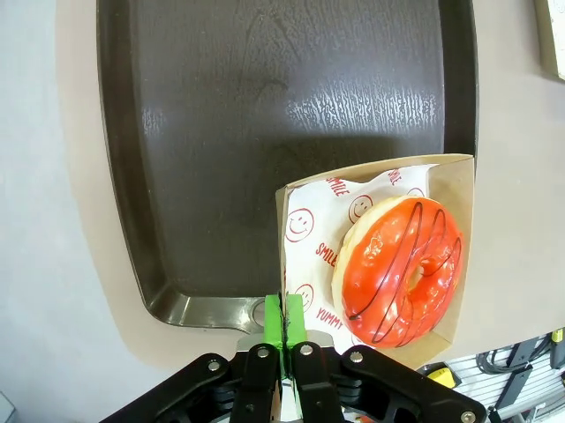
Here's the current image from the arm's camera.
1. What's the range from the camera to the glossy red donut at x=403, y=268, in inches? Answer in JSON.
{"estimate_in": 6}
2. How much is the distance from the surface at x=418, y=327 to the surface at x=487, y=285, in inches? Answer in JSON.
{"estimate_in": 7}
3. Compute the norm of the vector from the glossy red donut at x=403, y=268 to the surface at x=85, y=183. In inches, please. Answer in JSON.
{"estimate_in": 11}
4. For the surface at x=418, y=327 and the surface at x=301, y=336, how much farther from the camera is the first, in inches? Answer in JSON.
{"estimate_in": 2}
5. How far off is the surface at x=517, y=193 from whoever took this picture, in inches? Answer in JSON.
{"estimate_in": 10}
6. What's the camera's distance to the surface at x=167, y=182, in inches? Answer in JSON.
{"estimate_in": 10}
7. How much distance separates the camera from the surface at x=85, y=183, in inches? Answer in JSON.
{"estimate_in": 10}
